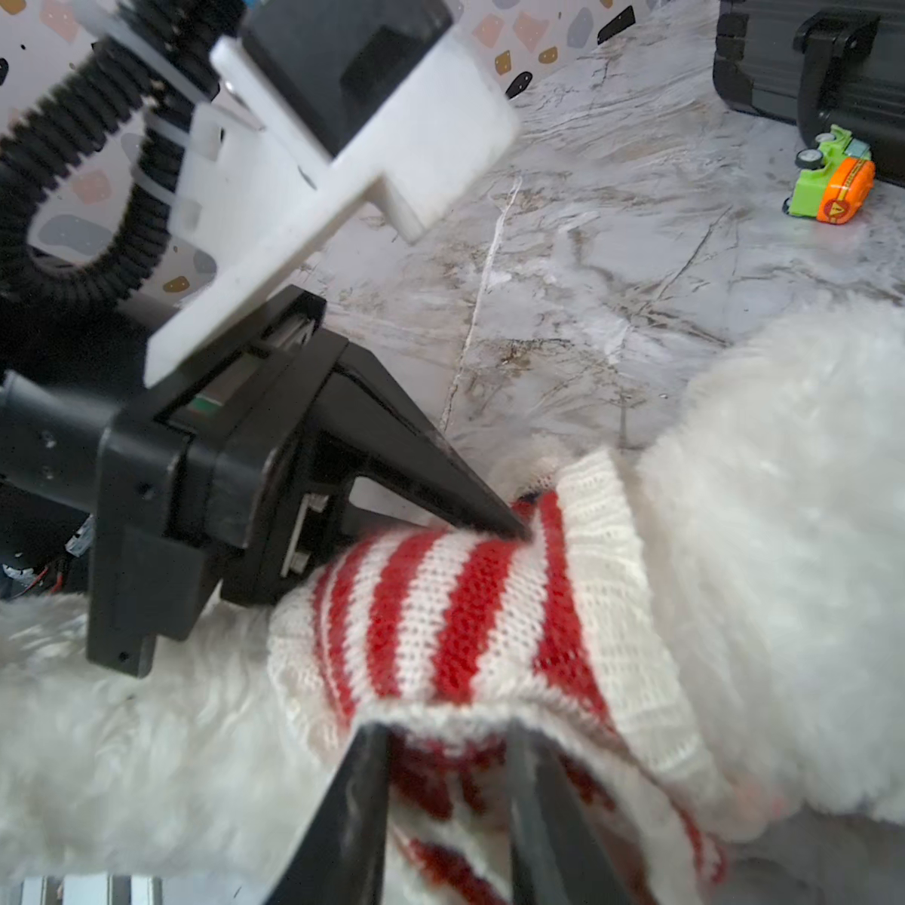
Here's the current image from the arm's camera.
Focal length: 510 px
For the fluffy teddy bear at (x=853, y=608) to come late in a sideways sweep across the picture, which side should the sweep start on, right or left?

Left

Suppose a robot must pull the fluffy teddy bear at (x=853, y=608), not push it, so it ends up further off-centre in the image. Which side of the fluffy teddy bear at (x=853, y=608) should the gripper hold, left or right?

Right

